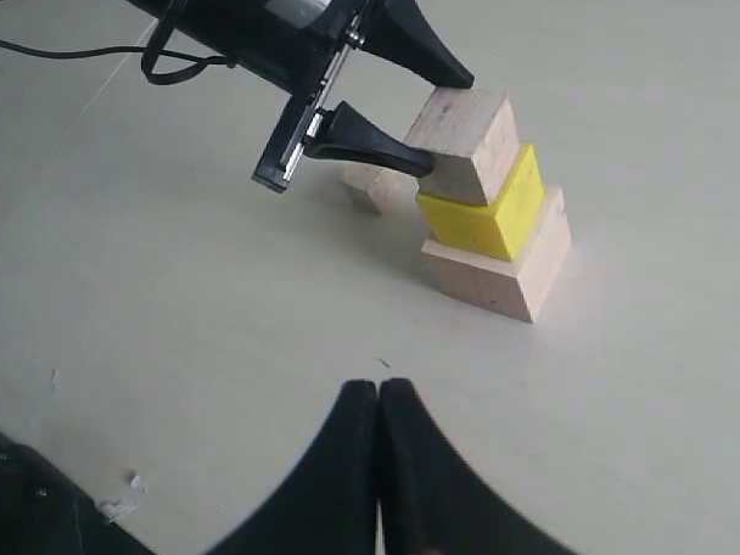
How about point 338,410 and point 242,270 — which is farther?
point 242,270

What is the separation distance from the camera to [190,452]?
54.0cm

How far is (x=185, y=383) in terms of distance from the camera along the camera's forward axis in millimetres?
578

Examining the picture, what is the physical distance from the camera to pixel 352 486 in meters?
0.080

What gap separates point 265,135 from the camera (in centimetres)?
71.2

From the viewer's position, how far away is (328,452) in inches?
3.50

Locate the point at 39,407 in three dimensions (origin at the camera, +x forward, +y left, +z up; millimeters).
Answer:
(632, 342, -134)

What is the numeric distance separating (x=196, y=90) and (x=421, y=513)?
2.703ft

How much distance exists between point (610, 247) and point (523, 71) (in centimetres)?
22.9

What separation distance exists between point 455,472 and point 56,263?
763mm

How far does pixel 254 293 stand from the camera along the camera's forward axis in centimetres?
60.0

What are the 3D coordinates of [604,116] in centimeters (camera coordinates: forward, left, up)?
(55.0, -21.5, 14.9)

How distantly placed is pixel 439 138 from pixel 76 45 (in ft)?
2.915

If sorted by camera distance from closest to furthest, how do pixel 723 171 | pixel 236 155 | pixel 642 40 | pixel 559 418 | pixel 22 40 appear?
1. pixel 559 418
2. pixel 723 171
3. pixel 642 40
4. pixel 236 155
5. pixel 22 40

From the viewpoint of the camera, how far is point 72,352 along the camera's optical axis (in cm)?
65.3

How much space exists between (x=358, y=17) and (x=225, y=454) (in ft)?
1.239

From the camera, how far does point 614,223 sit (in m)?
0.496

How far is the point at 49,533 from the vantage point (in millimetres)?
523

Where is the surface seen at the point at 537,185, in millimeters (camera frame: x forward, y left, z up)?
(415, -116, 64)

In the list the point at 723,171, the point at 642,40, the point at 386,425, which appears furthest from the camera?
the point at 642,40

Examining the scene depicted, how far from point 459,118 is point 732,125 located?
0.951 feet

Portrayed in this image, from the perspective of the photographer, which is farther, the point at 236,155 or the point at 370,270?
the point at 236,155

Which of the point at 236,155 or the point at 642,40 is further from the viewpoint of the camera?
the point at 236,155
